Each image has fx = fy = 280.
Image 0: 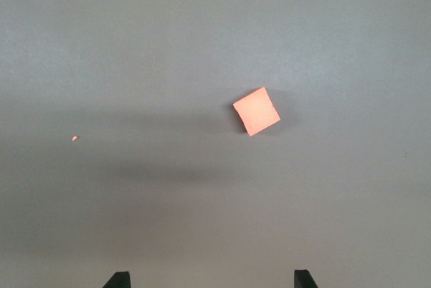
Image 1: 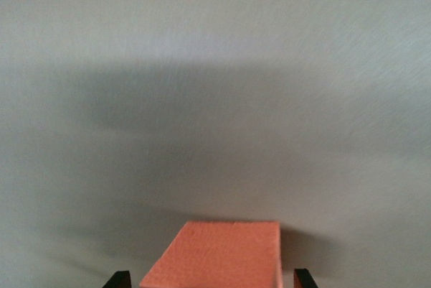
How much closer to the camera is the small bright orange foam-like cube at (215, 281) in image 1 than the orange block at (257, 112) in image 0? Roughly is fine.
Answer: 37 cm.
